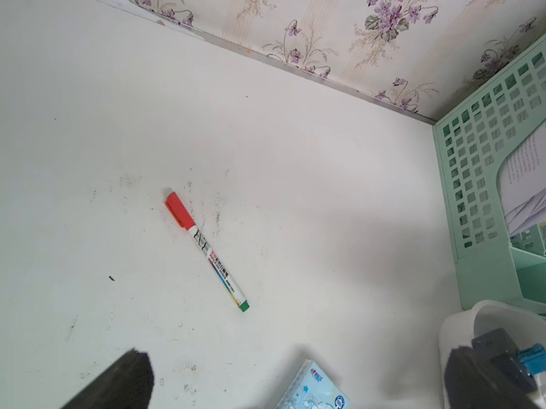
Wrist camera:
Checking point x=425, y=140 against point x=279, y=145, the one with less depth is point x=279, y=145.
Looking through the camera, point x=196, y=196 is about 37.2 cm away.
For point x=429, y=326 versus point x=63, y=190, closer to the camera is point x=63, y=190.
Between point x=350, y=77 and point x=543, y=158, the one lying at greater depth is point x=350, y=77.
